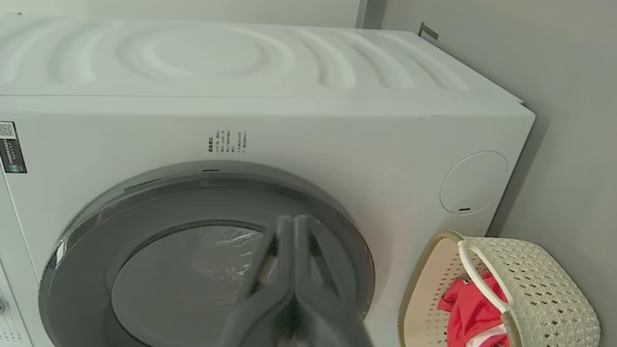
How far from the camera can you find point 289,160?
50.1 cm

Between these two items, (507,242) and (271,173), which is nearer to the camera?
(271,173)

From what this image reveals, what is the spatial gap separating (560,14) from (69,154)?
24.44 inches

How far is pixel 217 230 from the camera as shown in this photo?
55.1cm

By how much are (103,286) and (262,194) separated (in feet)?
0.824

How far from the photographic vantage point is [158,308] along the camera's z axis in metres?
0.612

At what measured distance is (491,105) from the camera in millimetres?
556

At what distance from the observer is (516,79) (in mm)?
669

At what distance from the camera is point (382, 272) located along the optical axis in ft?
2.094

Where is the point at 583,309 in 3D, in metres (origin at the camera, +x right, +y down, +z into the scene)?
(0.307, 0.153, 0.503)

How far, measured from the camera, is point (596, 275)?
521 mm

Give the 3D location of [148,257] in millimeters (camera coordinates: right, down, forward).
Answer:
(-207, 108, 542)

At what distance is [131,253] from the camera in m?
0.518

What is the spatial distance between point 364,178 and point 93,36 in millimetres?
384

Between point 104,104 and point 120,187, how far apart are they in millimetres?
87

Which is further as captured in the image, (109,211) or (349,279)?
(349,279)

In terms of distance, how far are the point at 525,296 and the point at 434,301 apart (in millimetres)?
200

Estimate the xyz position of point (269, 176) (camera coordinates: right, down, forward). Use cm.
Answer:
(-4.4, 0.3, 46.3)

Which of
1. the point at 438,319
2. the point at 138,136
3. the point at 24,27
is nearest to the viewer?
the point at 138,136

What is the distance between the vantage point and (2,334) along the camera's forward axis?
53.6 centimetres

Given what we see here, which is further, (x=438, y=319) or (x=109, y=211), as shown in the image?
(x=438, y=319)

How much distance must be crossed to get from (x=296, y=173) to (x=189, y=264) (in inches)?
8.03

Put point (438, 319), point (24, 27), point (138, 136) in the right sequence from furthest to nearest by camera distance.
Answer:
1. point (438, 319)
2. point (24, 27)
3. point (138, 136)
